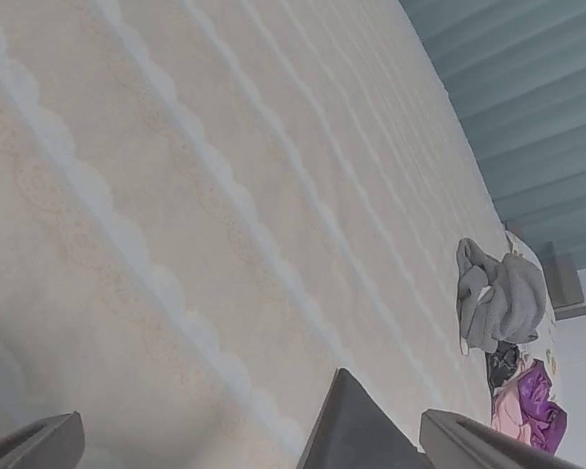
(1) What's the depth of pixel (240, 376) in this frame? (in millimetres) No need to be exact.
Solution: 184 mm
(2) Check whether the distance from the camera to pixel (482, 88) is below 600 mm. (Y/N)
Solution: N
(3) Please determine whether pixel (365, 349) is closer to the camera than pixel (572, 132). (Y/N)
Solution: Y
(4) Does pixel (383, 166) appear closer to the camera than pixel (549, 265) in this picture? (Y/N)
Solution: Y
